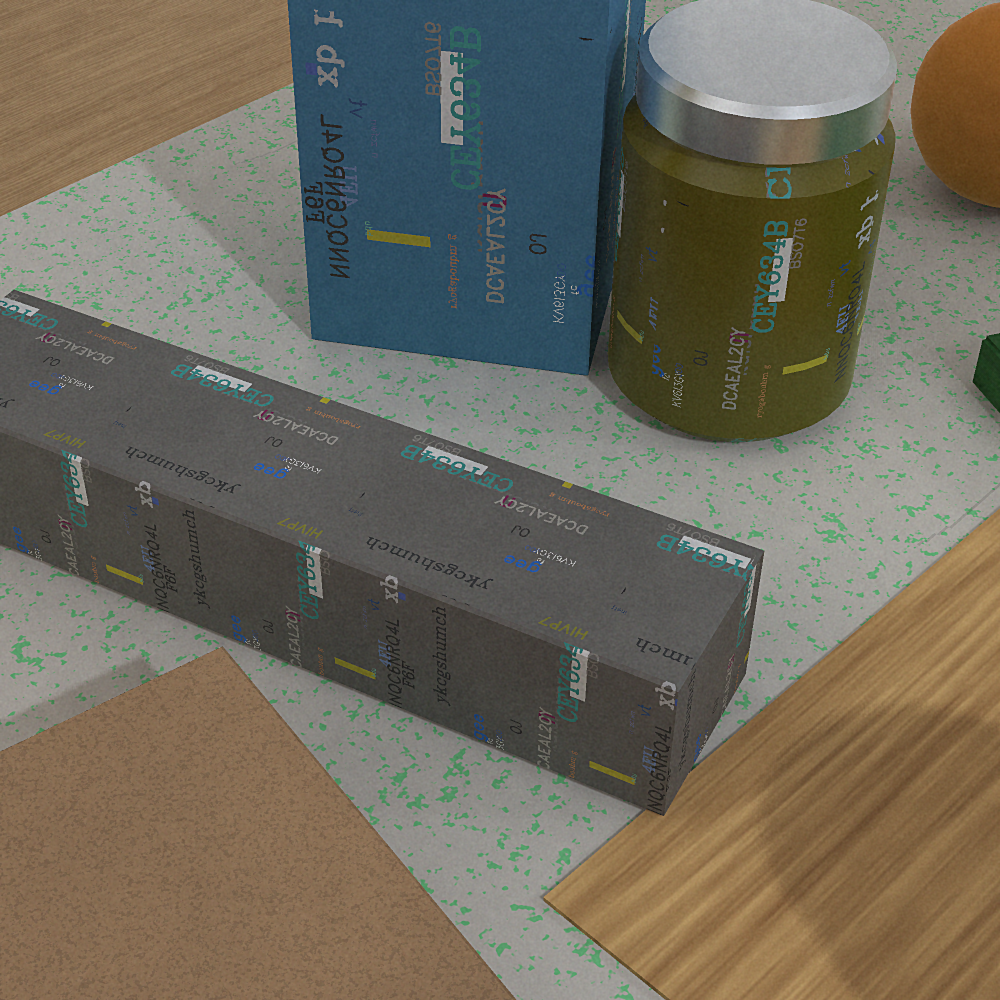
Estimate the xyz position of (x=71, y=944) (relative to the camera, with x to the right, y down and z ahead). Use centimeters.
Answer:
(-6.9, 7.2, 28.6)

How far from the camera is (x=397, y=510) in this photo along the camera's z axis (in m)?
0.362

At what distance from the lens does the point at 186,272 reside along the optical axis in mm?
495

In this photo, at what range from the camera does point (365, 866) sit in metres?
0.299

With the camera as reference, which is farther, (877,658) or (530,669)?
(877,658)

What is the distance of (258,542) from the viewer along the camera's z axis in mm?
361

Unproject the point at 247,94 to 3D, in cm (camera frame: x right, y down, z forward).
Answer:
(-30.9, -49.6, 216.4)

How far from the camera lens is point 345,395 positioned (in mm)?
454

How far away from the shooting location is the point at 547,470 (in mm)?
433

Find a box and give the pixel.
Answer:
(373, 551)

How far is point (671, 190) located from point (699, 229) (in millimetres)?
11

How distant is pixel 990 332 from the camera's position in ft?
1.569

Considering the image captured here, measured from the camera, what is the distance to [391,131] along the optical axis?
0.424 metres

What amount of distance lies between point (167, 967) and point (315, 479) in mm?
118

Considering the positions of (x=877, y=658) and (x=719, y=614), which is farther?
(x=877, y=658)

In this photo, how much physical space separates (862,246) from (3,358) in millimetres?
198

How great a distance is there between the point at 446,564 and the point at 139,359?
0.097 metres
